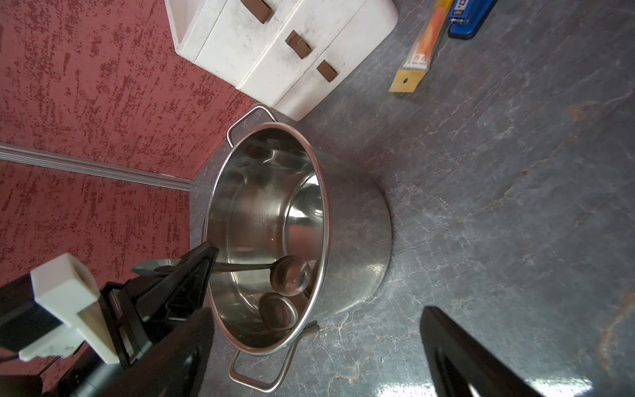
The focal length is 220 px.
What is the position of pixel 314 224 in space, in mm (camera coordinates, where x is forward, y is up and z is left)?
(422, -52, -2)

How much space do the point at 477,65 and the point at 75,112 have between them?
2.984 ft

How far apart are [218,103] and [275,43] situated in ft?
1.335

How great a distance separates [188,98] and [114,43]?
0.582ft

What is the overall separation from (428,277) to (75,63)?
81.1cm

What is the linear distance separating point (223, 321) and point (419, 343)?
0.259 m

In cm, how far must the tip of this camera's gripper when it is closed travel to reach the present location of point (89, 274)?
19.1

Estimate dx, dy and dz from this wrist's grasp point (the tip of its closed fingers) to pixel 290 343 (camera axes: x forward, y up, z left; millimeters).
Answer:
(119, -82, 23)

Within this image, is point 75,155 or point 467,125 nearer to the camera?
point 467,125

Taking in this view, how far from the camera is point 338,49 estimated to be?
0.383m

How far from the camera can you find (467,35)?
0.973ft

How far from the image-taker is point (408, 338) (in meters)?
0.296

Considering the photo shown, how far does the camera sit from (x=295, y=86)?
0.425 meters

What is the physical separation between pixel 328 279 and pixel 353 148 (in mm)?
254

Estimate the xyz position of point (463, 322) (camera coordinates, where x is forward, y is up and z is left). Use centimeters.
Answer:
(26.1, -13.9, -17.5)

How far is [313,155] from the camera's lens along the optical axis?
22.5 centimetres

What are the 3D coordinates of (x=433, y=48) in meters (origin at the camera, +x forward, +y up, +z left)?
(0.322, 0.197, -0.174)

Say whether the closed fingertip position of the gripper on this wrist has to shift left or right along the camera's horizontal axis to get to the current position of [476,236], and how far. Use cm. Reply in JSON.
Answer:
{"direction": "right", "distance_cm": 19.3}

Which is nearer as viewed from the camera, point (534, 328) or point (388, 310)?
point (534, 328)

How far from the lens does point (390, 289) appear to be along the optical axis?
0.322m

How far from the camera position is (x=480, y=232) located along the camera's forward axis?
0.263m

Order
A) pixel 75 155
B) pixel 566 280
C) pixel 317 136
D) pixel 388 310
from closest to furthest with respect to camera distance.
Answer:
1. pixel 566 280
2. pixel 388 310
3. pixel 317 136
4. pixel 75 155

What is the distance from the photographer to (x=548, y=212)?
0.749ft

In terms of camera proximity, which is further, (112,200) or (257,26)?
(112,200)

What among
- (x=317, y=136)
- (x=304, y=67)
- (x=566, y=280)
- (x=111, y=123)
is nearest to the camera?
(x=566, y=280)

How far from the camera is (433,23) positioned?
32.0 cm

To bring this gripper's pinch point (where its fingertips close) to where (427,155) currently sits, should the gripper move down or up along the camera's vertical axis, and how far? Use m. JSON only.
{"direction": "up", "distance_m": 0.103}
